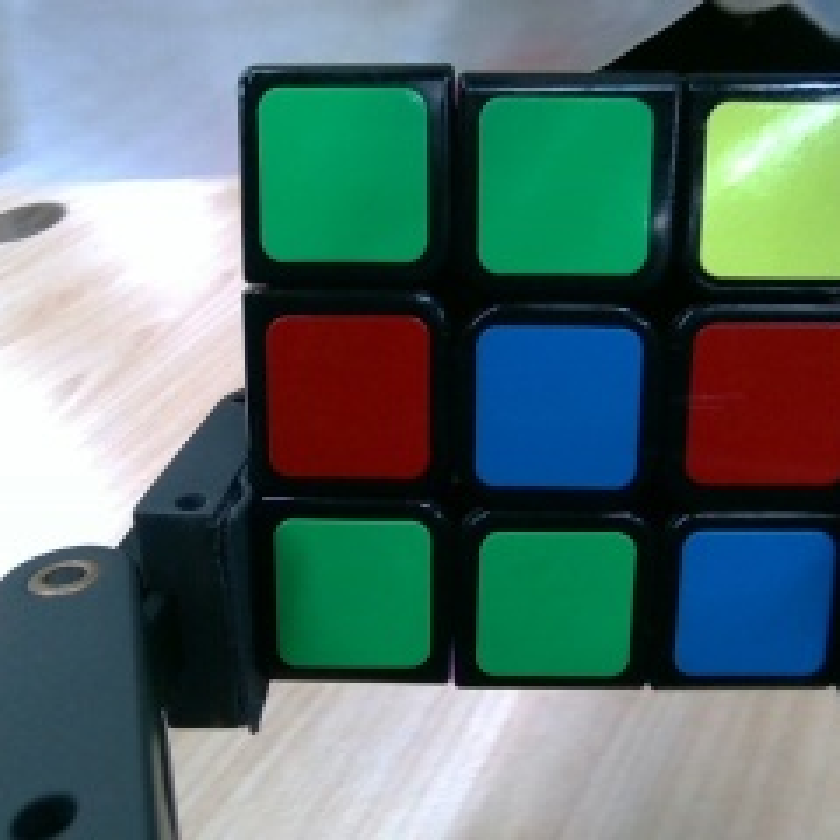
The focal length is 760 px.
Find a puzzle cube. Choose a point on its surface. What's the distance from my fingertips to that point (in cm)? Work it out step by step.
Where the fingertips would meet: pixel (515, 433), depth ≈ 11.2 cm
Puzzle cube: pixel (561, 376), depth ≈ 7.4 cm
Ahead = object depth − fingertip depth = 7.4 − 11.2 = -3.8 cm
Right of the fingertips ≈ 0.1 cm
Down from the fingertips ≈ -0.6 cm
Straight-line distance = √(ahead² + right² + down²) = √((-3.8)² + 0.1² + (-0.6)²) = 3.8 cm
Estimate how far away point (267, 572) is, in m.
0.078
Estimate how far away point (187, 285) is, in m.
0.341
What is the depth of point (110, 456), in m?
0.255
